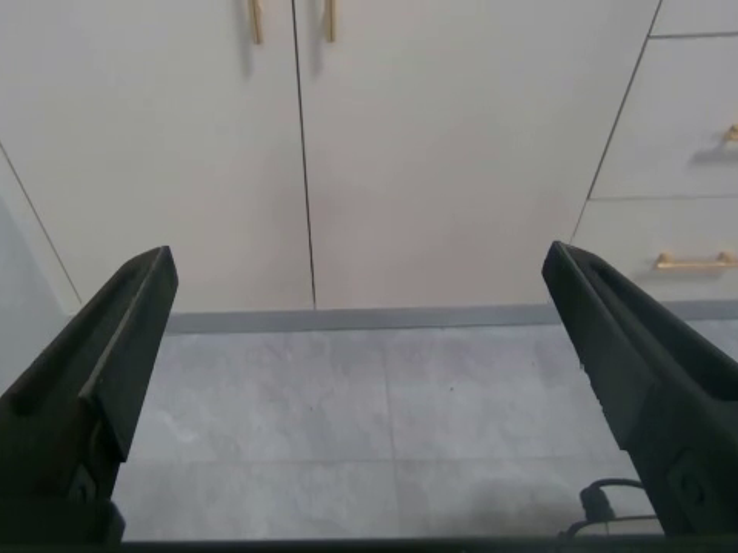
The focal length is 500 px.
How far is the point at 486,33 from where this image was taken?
0.599 m

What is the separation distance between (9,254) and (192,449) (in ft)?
1.360

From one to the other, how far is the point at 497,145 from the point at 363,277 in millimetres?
301

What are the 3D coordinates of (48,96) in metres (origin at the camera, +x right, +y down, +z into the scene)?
(-0.397, -0.224, 0.589)

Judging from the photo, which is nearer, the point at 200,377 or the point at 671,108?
the point at 671,108

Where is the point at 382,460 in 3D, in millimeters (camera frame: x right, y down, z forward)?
(20, 299, 818)

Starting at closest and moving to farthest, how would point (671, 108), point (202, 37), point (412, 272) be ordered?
point (202, 37) < point (671, 108) < point (412, 272)

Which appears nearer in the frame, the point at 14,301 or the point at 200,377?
the point at 14,301

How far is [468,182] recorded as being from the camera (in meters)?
0.740

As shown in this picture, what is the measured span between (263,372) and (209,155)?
437mm

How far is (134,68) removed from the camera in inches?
22.84

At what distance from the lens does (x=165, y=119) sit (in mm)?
627

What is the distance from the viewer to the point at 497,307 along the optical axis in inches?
39.44

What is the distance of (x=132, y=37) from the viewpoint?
1.826ft

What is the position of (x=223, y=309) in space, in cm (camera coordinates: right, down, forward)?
(-26.0, 5.9, 87.8)

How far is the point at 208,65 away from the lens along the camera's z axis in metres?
0.589

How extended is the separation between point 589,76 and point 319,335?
2.076 ft

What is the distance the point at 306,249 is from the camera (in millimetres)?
802

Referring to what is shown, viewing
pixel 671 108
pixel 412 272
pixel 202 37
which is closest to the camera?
pixel 202 37

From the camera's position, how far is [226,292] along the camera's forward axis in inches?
33.45

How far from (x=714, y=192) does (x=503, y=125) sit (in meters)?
0.374

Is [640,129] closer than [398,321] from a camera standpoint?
Yes

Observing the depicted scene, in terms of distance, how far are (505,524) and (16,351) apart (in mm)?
769
